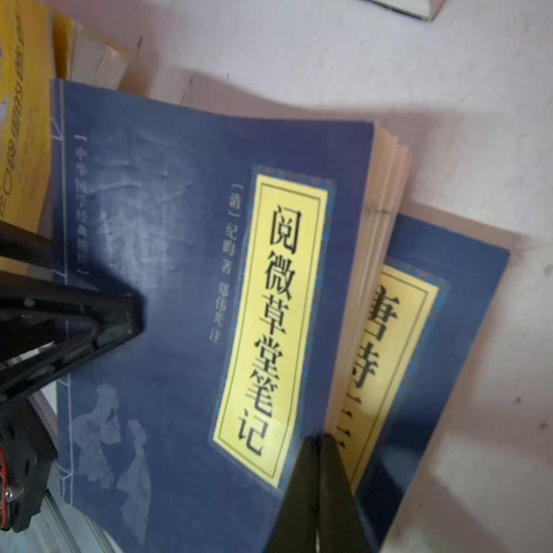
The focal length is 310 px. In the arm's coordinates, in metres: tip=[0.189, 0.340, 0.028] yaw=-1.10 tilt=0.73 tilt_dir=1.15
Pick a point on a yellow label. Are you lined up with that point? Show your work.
Yellow label: pixel (260, 398)
Spot straight below the gripper: (346, 432)
Error right in the picture ≈ -0.023 m
Error up in the picture ≈ 0.013 m
Picture right, in the arm's axes = (cos(yaw), sin(yaw)) = (cos(-1.10), sin(-1.10)) = (0.454, -0.891)
Picture up, in the arm's axes = (-sin(yaw), cos(yaw)) = (0.891, 0.454)
Move = error right * picture right + error up * picture up = -0.023 * (0.454, -0.891) + 0.013 * (0.891, 0.454) = (0.001, 0.026) m
New position = tip + move = (0.189, 0.340) + (0.001, 0.026) = (0.190, 0.366) m
Distance to move = sqrt(0.001^2 + 0.026^2) = 0.026 m
Lined up (within 0.02 m)? 0.026 >= 0.02, so no
